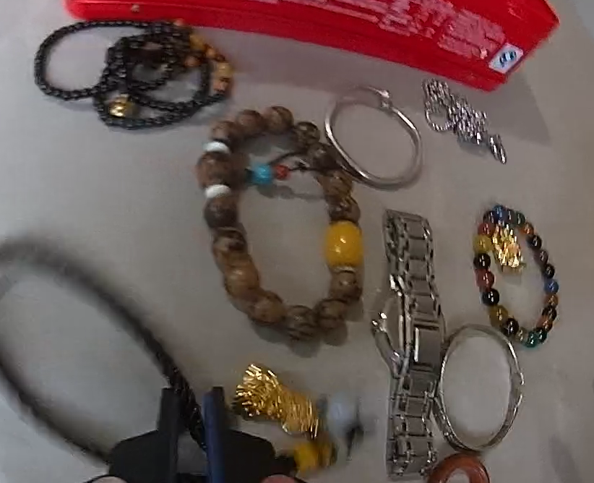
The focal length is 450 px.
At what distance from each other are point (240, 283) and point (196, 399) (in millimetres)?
37

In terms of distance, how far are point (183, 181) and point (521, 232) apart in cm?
16.5

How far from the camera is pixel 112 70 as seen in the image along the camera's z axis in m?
0.15

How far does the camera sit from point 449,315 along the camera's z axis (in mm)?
168

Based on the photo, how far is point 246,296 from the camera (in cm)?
13.2

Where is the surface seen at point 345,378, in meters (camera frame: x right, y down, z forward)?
(0.017, 0.044, 0.140)

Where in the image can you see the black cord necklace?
(17, 287)

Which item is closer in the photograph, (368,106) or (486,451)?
(486,451)

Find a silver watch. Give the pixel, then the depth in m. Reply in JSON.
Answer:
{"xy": [410, 338], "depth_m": 0.150}

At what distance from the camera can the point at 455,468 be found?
0.14 m

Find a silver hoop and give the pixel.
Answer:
(373, 138)

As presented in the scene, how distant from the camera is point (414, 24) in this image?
0.636 ft

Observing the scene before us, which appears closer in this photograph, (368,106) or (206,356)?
(206,356)

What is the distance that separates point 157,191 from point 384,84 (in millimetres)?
129

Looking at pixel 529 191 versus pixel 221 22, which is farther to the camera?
pixel 529 191

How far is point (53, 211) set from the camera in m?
0.12

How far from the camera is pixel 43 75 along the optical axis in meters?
0.14

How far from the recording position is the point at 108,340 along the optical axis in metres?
0.12

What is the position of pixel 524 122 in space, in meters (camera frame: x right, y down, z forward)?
(0.150, -0.077, 0.254)

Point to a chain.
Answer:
(465, 120)

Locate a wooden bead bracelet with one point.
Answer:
[277, 222]

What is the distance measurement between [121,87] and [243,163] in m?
0.05
